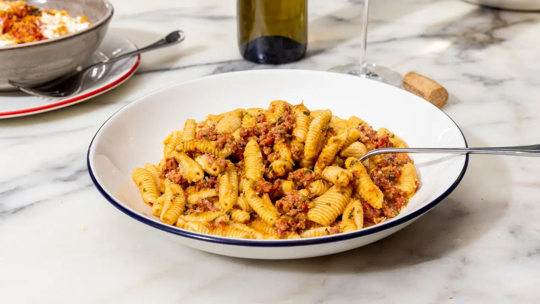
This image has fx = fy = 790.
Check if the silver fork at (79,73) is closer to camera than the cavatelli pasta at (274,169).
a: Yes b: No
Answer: b
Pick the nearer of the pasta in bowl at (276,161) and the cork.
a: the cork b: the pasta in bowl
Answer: b
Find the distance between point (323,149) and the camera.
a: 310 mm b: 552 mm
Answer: b
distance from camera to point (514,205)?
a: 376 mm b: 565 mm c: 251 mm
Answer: b
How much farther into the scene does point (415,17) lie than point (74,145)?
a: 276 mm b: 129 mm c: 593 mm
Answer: a
